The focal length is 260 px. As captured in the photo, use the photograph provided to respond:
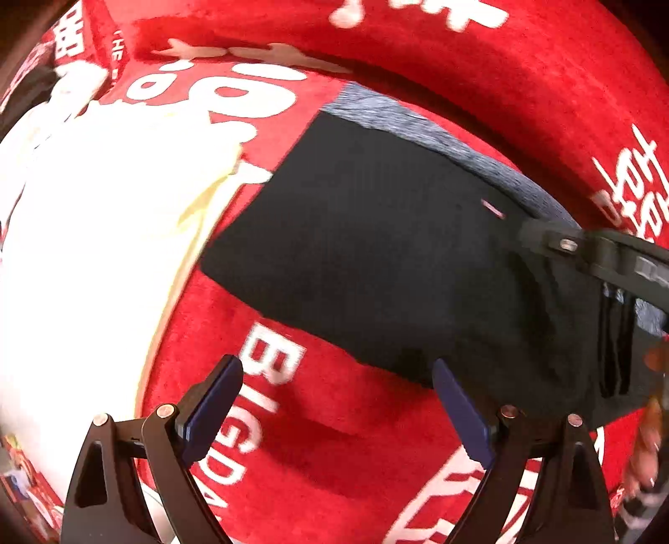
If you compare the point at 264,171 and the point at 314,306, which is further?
the point at 264,171

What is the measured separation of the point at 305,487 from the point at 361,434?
5.8cm

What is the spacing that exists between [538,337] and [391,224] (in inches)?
5.69

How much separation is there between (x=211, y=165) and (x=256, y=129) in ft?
0.196

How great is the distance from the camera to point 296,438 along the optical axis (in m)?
0.140

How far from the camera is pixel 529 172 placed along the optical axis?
20.4cm

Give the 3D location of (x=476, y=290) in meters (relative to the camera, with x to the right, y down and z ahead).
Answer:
(0.091, 0.003, 0.151)

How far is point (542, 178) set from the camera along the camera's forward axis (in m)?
0.202

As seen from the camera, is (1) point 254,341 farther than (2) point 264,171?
No

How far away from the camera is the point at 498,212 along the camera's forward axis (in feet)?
0.519

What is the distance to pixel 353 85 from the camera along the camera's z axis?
0.520ft

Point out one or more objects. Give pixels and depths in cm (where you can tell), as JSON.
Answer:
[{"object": "red plush blanket", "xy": [481, 71]}, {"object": "black pants", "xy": [376, 251], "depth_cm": 15.1}, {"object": "grey heathered garment", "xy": [439, 138], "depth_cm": 15.3}, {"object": "white cloth", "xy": [84, 251]}]

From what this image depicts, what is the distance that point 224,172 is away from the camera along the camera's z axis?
0.516ft

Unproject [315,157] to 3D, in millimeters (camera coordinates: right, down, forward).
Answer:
(-15, -86, 159)

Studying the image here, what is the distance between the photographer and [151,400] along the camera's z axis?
136 millimetres

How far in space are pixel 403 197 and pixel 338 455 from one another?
0.174m

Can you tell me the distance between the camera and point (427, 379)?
0.142 metres
